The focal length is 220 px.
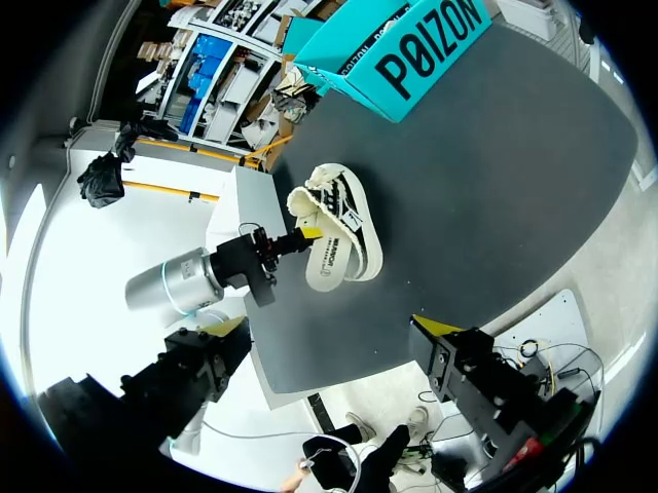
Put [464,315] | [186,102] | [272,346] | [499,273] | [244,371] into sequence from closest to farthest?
1. [499,273]
2. [464,315]
3. [272,346]
4. [244,371]
5. [186,102]

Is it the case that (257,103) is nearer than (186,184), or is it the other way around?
(186,184)

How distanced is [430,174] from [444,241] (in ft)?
0.371

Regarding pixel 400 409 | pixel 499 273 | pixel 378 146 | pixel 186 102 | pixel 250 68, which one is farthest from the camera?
pixel 186 102

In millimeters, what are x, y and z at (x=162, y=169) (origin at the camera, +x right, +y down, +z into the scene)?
(-1666, -745, 1573)

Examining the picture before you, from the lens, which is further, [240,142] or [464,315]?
[240,142]

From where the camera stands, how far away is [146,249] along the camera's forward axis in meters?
1.250

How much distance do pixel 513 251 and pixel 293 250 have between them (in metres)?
0.345

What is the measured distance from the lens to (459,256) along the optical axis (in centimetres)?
27.4

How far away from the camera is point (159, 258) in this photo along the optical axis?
1.308 meters

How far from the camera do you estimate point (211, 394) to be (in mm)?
63

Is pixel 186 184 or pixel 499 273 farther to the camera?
pixel 186 184

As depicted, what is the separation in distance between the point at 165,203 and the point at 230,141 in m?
1.217

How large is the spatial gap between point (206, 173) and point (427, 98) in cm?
224.9

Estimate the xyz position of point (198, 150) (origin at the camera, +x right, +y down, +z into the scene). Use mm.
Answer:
(-1292, -927, 1688)

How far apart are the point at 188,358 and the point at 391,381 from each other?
1378 mm

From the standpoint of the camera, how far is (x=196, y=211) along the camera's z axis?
1.725 metres

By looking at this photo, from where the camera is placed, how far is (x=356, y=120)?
17.35 inches

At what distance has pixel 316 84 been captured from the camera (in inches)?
48.40

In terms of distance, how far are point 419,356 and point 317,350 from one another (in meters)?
0.430

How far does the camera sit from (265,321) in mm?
648

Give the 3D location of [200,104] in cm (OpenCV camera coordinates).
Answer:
(-129.8, -140.8, 152.9)

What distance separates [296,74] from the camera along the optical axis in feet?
4.571
